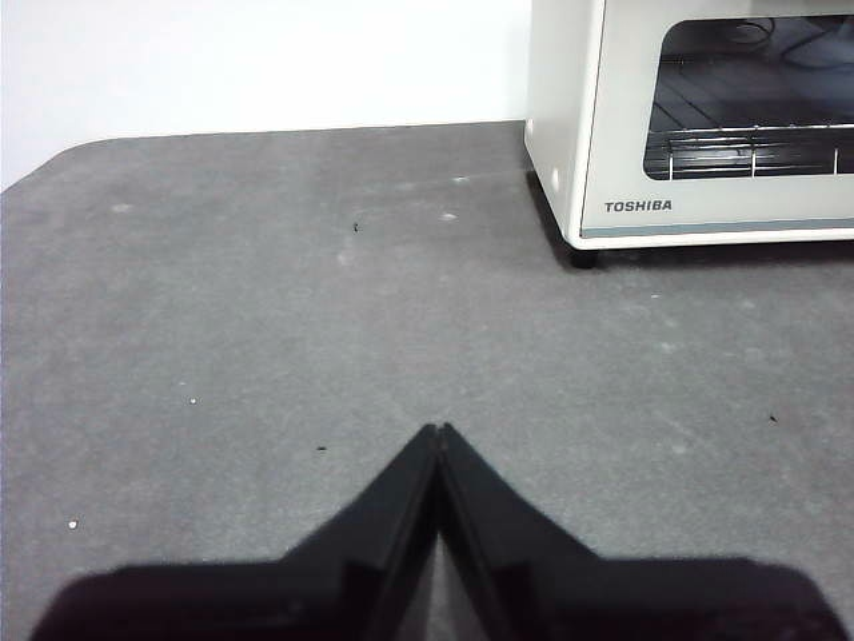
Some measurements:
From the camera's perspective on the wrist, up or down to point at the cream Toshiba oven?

up

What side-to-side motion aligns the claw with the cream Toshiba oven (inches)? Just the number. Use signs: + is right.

4.6

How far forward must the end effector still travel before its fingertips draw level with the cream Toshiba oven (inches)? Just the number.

10.6

